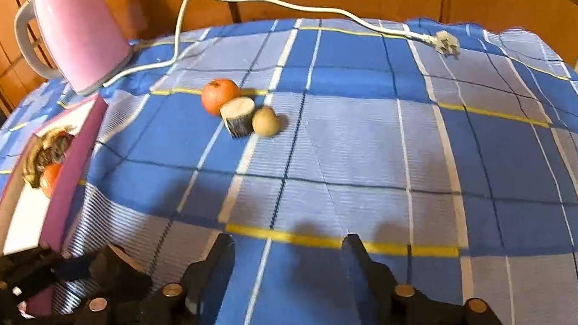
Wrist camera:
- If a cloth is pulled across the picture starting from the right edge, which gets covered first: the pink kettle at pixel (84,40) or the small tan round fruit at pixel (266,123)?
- The small tan round fruit
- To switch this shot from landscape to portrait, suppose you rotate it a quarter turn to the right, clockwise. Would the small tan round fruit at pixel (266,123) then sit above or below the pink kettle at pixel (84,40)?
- Below
